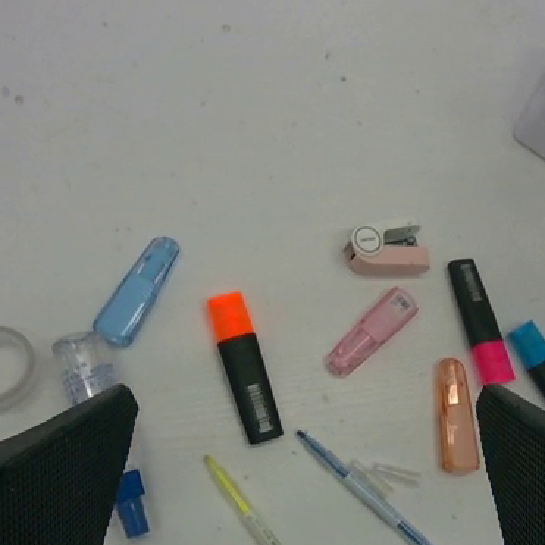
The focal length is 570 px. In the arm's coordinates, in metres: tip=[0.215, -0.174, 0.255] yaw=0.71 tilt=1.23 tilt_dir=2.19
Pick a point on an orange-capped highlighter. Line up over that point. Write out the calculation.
Orange-capped highlighter: pixel (243, 366)
Going straight down, the gripper lands at: (220, 506)
Error right in the picture ≈ 0.008 m
Error up in the picture ≈ 0.089 m
Picture right, in the arm's axes = (cos(yaw), sin(yaw)) = (cos(0.71), sin(0.71)) = (0.758, 0.652)
Picture up, in the arm's axes = (-sin(yaw), cos(yaw)) = (-0.652, 0.758)
Move = error right × picture right + error up × picture up = 0.008 × (0.758, 0.652) + 0.089 × (-0.652, 0.758) = (-0.052, 0.073) m
Target = tip + move = (0.215, -0.174) + (-0.052, 0.073) = (0.163, -0.101) m
Distance to move = √((-0.052)² + 0.073²) = 0.090 m
Already lined up (within 0.02 m)? 0.090 ≥ 0.02, so no
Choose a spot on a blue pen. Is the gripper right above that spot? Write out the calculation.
Blue pen: pixel (379, 504)
Going straight down, the gripper lands at: (220, 506)
Error right in the picture ≈ 0.107 m
Error up in the picture ≈ 0.003 m
Picture right, in the arm's axes = (cos(yaw), sin(yaw)) = (cos(0.71), sin(0.71)) = (0.758, 0.652)
Picture up, in the arm's axes = (-sin(yaw), cos(yaw)) = (-0.652, 0.758)
Move = error right × picture right + error up × picture up = 0.107 × (0.758, 0.652) + 0.003 × (-0.652, 0.758) = (0.079, 0.072) m
Target = tip + move = (0.215, -0.174) + (0.079, 0.072) = (0.294, -0.102) m
Distance to move = √(0.079² + 0.072²) = 0.107 m
Lined up (within 0.02 m)? 0.107 ≥ 0.02, so no
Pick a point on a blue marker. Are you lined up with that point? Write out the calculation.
Blue marker: pixel (130, 503)
Going straight down, the gripper lands at: (220, 506)
Error right in the picture ≈ -0.055 m
Error up in the picture ≈ -0.001 m
Picture right, in the arm's axes = (cos(yaw), sin(yaw)) = (cos(0.71), sin(0.71)) = (0.758, 0.652)
Picture up, in the arm's axes = (-sin(yaw), cos(yaw)) = (-0.652, 0.758)
Move = error right × picture right + error up × picture up = -0.055 × (0.758, 0.652) + (-0.001) × (-0.652, 0.758) = (-0.041, -0.037) m
Target = tip + move = (0.215, -0.174) + (-0.041, -0.037) = (0.174, -0.211) m
Distance to move = √((-0.041)² + (-0.037)²) = 0.055 m
Lined up (within 0.02 m)? 0.055 ≥ 0.02, so no
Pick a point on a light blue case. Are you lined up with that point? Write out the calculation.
Light blue case: pixel (137, 290)
Going straight down, the gripper lands at: (220, 506)
Error right in the picture ≈ -0.066 m
Error up in the picture ≈ 0.137 m
Picture right, in the arm's axes = (cos(yaw), sin(yaw)) = (cos(0.71), sin(0.71)) = (0.758, 0.652)
Picture up, in the arm's axes = (-sin(yaw), cos(yaw)) = (-0.652, 0.758)
Move = error right × picture right + error up × picture up = -0.066 × (0.758, 0.652) + 0.137 × (-0.652, 0.758) = (-0.139, 0.061) m
Target = tip + move = (0.215, -0.174) + (-0.139, 0.061) = (0.076, -0.113) m
Distance to move = √((-0.139)² + 0.061²) = 0.152 m
Lined up (within 0.02 m)? 0.152 ≥ 0.02, so no
